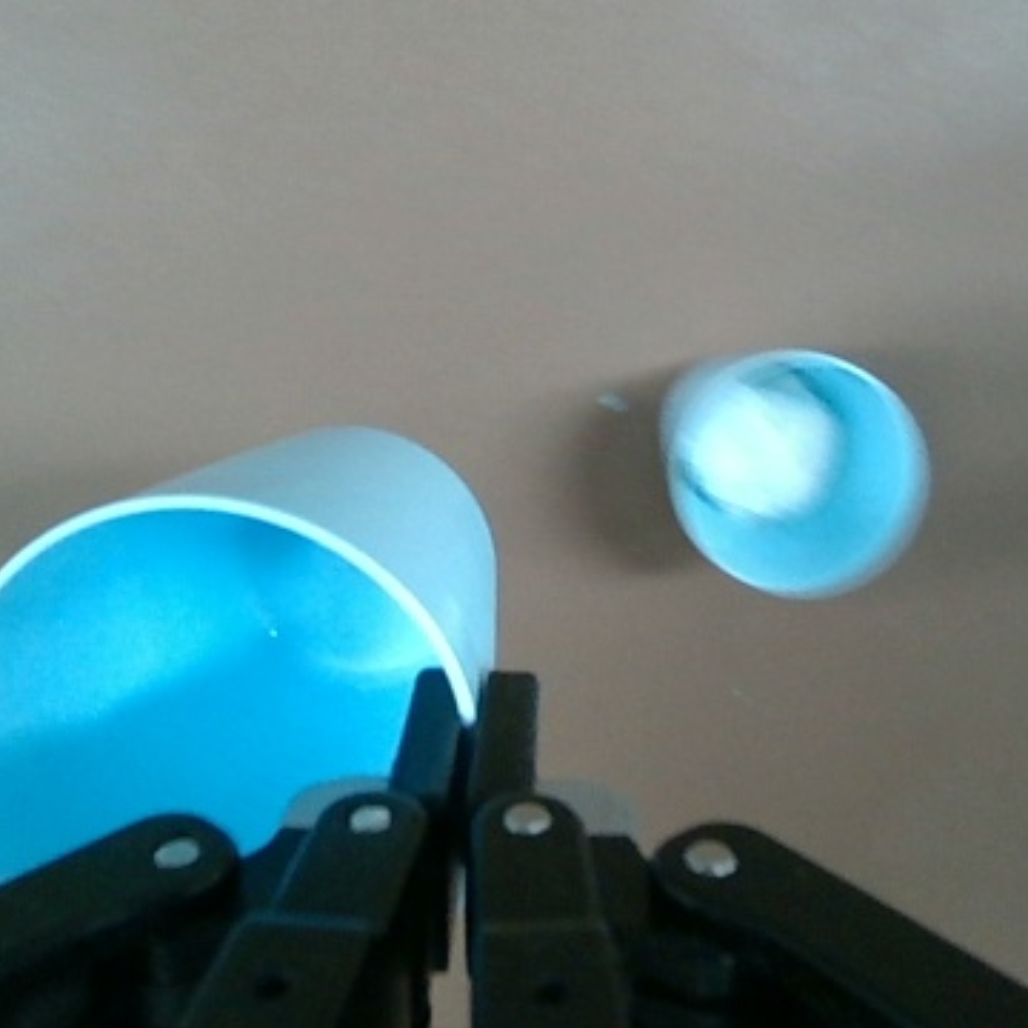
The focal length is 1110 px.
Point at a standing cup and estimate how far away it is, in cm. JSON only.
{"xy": [798, 469], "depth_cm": 40.1}
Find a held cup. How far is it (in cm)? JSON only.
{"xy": [209, 646], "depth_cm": 20.2}
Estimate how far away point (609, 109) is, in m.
0.409
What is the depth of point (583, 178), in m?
0.412
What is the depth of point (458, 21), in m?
0.402
